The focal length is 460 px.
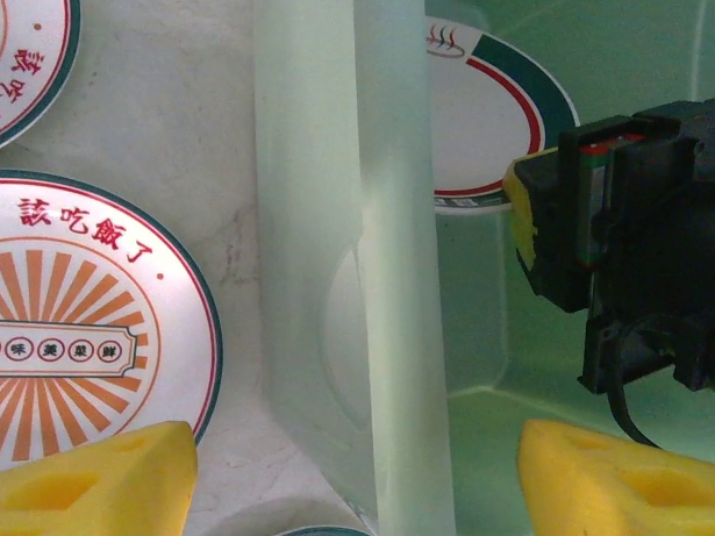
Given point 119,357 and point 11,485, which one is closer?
point 11,485

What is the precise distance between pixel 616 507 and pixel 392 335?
0.184 ft

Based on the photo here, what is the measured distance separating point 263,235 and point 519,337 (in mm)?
210

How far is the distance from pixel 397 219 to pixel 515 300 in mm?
268

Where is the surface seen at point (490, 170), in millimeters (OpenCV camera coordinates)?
(81, -60, 281)

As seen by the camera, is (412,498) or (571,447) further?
(412,498)

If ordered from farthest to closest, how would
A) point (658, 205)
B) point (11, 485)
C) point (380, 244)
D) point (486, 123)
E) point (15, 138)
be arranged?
point (486, 123) → point (15, 138) → point (658, 205) → point (380, 244) → point (11, 485)

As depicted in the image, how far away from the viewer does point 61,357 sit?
8.73 inches

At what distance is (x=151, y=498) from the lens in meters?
0.074

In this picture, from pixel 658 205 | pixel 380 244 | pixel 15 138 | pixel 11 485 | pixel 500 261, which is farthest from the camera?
pixel 500 261

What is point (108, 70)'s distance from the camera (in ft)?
0.794

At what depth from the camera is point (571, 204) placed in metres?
0.152

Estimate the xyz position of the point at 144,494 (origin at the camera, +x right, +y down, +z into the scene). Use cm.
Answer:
(-3.4, 3.6, 7.2)

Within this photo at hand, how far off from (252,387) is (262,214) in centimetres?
10.2

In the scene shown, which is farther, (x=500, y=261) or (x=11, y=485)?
(x=500, y=261)

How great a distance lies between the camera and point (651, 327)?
139mm

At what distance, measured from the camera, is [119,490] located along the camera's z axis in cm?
6.4

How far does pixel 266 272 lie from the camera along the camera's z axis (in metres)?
0.252

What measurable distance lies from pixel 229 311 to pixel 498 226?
0.212 m

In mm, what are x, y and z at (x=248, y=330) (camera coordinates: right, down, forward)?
(-65, 37, 270)

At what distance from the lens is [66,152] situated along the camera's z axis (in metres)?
0.231

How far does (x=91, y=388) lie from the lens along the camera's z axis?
22.7 cm

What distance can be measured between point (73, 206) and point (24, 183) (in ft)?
0.072
